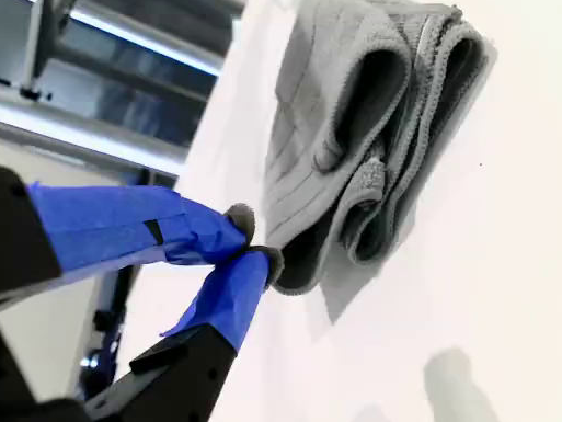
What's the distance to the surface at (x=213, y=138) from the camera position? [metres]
Roughly 0.65 m from the viewpoint.
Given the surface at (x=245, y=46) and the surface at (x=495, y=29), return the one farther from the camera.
The surface at (x=245, y=46) is further away.
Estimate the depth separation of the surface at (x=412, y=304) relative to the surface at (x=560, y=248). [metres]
Looks like 0.05 m.
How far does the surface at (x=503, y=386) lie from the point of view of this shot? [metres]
The depth is 0.15 m.
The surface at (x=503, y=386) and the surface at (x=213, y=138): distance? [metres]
0.54 m
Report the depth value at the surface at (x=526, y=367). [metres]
The surface at (x=526, y=367) sits about 0.14 m away.
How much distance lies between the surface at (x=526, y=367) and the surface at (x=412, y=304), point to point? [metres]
Roughly 0.06 m in a straight line.
